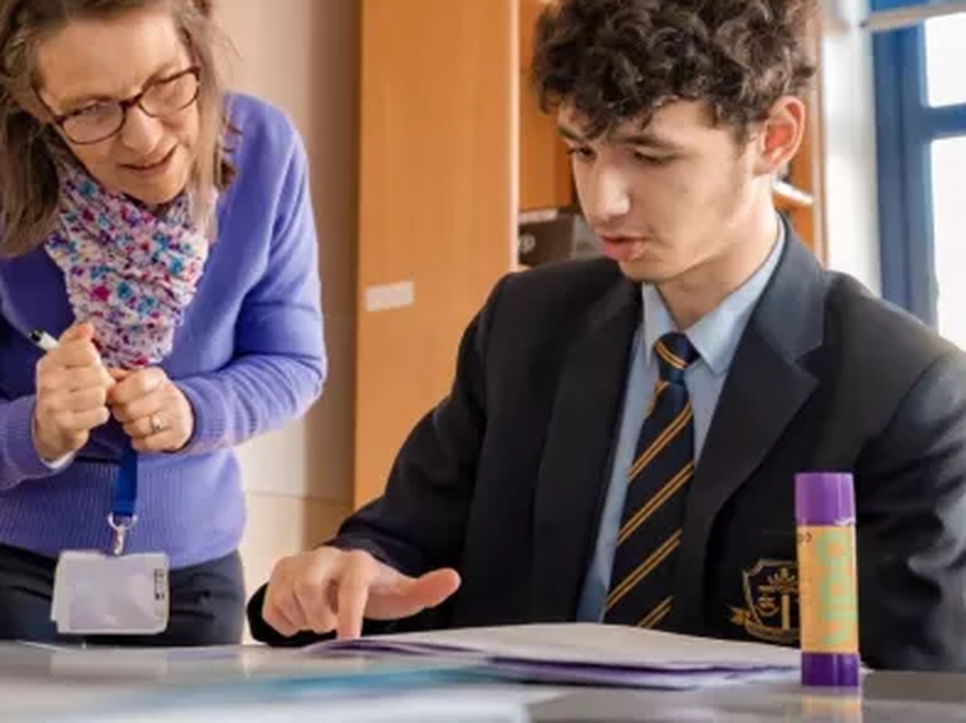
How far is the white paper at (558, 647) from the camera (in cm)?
86.3
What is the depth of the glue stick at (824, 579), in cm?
80.5
